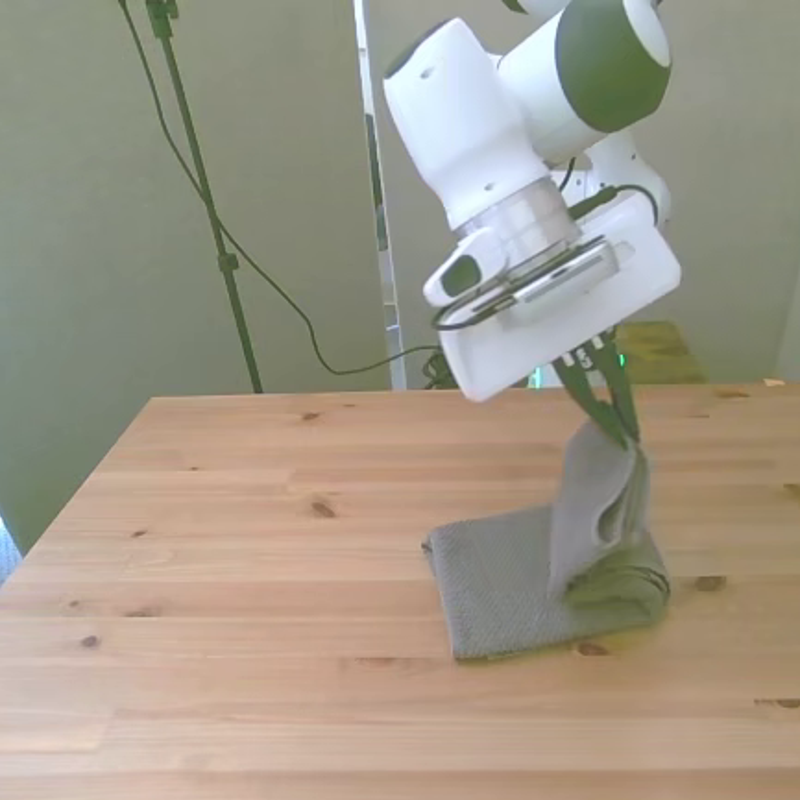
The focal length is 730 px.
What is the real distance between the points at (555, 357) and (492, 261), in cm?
9.6
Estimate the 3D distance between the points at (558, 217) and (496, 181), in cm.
5.4
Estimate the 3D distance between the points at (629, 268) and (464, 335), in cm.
13.9
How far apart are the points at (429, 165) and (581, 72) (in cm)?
12.5
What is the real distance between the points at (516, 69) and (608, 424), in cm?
28.4
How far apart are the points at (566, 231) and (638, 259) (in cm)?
6.7
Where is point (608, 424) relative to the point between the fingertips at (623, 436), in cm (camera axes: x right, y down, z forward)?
-1.5, -1.1, -1.5
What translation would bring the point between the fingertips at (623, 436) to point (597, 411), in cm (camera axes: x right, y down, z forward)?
-2.5, -2.1, -1.9
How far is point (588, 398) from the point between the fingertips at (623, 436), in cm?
5.1
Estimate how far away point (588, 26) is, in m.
0.508
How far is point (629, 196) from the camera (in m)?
0.576
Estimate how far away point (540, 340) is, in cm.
57.7
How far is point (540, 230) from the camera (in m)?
0.535
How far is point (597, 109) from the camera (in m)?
0.539
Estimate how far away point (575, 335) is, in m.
0.580
